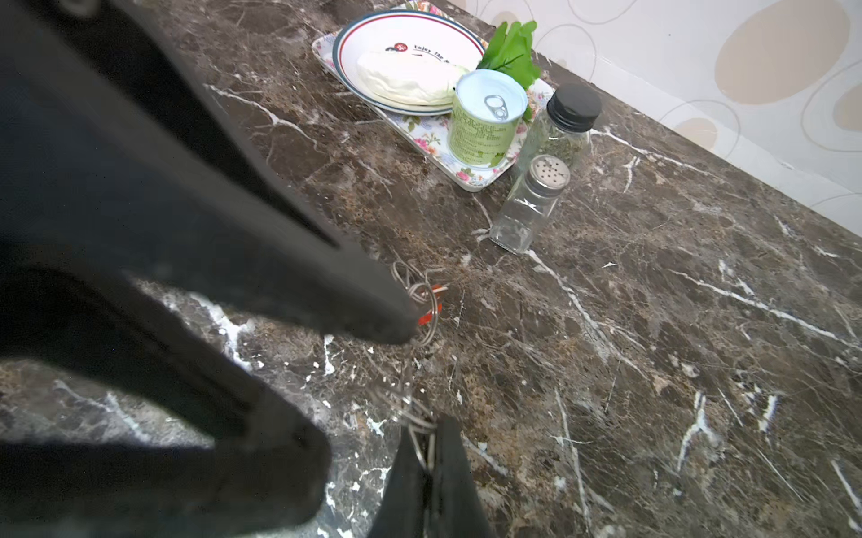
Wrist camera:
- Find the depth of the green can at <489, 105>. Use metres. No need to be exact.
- Its depth is about 0.30 m.
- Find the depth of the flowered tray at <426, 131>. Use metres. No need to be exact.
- Its depth is about 0.36 m.
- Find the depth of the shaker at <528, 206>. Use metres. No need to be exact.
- Its depth is about 0.25 m.
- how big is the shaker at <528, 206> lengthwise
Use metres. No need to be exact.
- About 0.09 m, I think.
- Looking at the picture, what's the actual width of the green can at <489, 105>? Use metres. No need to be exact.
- Approximately 0.07 m.
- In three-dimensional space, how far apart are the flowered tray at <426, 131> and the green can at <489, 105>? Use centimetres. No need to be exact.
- The distance is about 9 cm.
